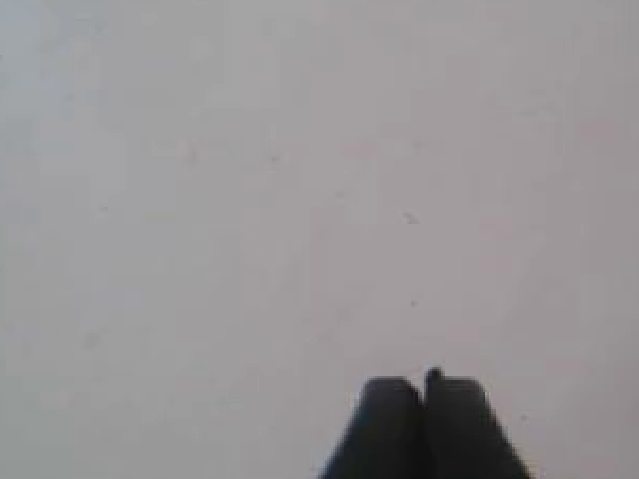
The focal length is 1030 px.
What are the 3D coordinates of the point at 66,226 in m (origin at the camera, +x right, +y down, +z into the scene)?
(-0.076, -0.004, 0.325)

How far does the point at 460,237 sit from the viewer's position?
295mm

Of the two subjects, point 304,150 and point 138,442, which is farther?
point 304,150

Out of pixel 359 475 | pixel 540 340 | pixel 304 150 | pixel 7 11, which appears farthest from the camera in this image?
pixel 7 11

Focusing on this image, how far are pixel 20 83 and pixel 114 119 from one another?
45 millimetres

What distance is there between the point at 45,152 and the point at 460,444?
0.900ft

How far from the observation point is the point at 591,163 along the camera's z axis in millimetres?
305

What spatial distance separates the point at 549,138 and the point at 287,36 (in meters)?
0.108

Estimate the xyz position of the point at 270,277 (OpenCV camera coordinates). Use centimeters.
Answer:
(-1.4, 1.1, 29.7)

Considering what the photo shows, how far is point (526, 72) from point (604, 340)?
0.358 feet

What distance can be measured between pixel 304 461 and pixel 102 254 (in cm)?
9.7

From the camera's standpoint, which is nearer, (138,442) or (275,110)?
(138,442)

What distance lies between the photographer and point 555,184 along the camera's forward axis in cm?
30.2

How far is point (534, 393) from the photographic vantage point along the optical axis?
0.258 metres

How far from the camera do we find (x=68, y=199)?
1.091 ft

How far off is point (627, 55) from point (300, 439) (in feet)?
0.553

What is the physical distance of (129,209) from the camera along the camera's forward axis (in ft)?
1.066

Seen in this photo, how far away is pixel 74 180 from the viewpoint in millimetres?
338

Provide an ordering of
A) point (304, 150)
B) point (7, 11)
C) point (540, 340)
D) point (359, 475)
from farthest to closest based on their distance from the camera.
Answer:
point (7, 11) → point (304, 150) → point (540, 340) → point (359, 475)

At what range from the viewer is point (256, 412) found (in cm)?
26.9

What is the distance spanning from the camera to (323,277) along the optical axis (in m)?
0.294

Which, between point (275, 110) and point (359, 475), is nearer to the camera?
point (359, 475)

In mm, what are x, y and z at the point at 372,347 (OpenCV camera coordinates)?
(14, 28, 276)
